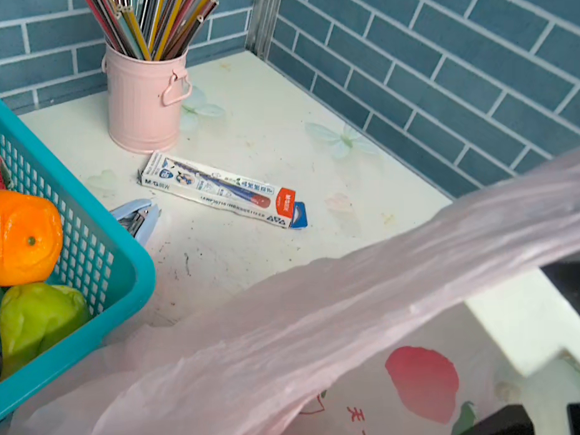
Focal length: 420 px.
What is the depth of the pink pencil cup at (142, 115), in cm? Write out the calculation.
Physical size ≈ 10.9 cm
Endpoints: (139, 153), (148, 61)
Apparent size = √((148 − 139)² + (153 − 61)²) = 92 px
Depth = focal length × physical size / apparent size = 420 × 10.9 / 92 = 49.8 cm
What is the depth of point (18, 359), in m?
0.30
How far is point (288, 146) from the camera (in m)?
0.60
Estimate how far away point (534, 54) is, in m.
0.51
